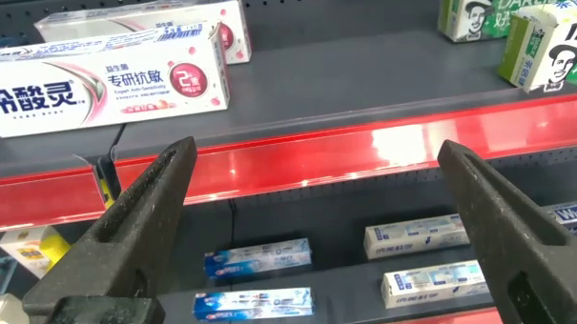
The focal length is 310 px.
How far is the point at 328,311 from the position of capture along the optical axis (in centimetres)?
52.5

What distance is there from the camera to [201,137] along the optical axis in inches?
9.12

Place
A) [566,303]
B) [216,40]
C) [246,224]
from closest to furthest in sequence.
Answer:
[566,303] → [216,40] → [246,224]

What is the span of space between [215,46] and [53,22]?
0.184 meters

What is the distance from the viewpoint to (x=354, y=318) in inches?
20.19

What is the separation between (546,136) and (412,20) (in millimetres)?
211

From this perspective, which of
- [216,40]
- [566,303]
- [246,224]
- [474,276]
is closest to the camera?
[566,303]

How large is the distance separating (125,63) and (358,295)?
0.500 metres

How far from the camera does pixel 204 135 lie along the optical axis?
9.18 inches

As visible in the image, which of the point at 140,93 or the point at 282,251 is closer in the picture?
the point at 140,93

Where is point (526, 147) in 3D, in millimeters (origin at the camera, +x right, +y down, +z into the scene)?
(188, -12, 238)

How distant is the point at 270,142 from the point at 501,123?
177 mm

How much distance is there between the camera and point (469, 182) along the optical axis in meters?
0.106

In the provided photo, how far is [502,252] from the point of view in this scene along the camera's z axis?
8.8 centimetres

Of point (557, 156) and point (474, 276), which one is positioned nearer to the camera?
point (474, 276)

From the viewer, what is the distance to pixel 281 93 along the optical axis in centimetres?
27.0

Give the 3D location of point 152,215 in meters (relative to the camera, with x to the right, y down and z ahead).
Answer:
(-0.040, 0.016, 0.091)

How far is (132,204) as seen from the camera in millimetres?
92

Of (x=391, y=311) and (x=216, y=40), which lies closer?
(x=216, y=40)

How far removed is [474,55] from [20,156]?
395 mm

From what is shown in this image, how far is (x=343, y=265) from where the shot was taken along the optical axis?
1.903 ft

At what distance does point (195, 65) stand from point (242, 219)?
48.3 cm

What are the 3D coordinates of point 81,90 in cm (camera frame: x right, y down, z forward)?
(-15.9, -5.5, 24.0)
